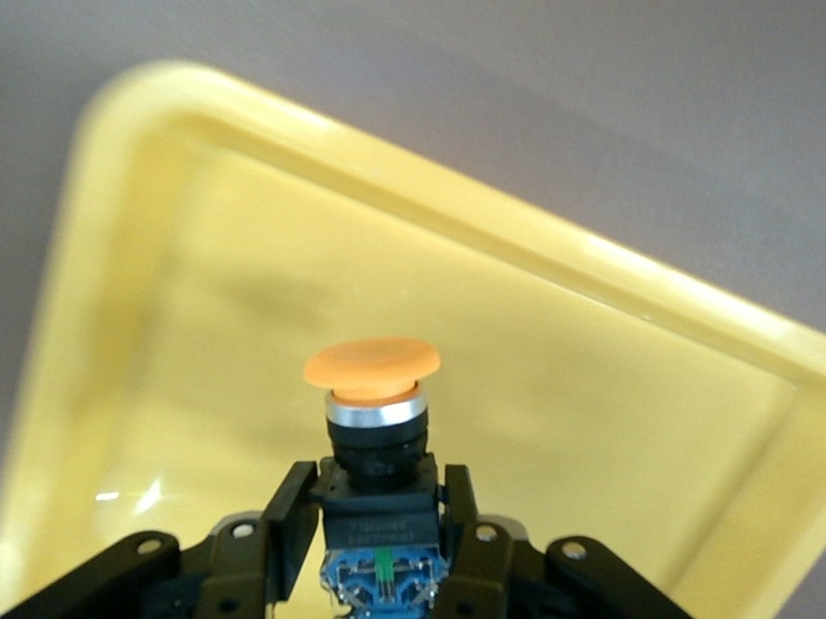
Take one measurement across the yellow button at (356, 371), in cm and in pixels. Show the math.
Real size ≈ 3.8 cm
Opposite edges: (305, 377), (439, 362)
Size in the image = √((439 - 305)² + (377 - 362)²) = 135 px
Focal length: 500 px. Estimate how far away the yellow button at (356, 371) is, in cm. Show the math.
Depth = focal length · real size / size in the image = 500 · 3.8 / 135 = 14.1 cm
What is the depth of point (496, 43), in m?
0.18
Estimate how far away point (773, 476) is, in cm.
23.2
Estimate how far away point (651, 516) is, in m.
0.24
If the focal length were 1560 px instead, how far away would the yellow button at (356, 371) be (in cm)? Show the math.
Depth = focal length · real size / size in the image = 1560 · 3.8 / 135 = 43.9 cm
